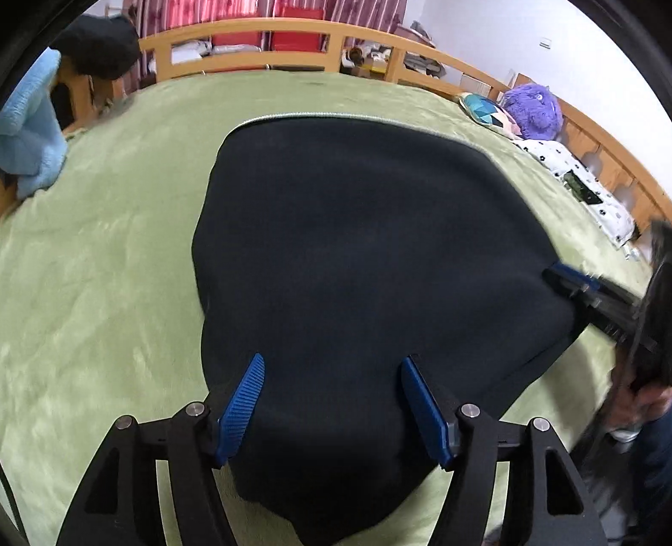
> what is distance of pixel x=525, y=147 to the camera
approximately 32.6 inches
> Is the distance from the camera to pixel x=341, y=282 greater than the distance to pixel x=201, y=164? Return a boolean.
false
> Quick sanity check: the black pants located at x=371, y=260 more than 3 inches out from the camera? Return a boolean.
true
> Camera-to-pixel x=271, y=127 range?
approximately 7.0 inches
> What's the depth of pixel x=240, y=392 in this frame?
approximately 3.1 inches
> 3 inches: is pixel x=302, y=245 farther than that from the camera? Return a boolean.
true
> What's the depth to pixel x=145, y=279?
approximately 6.2 inches
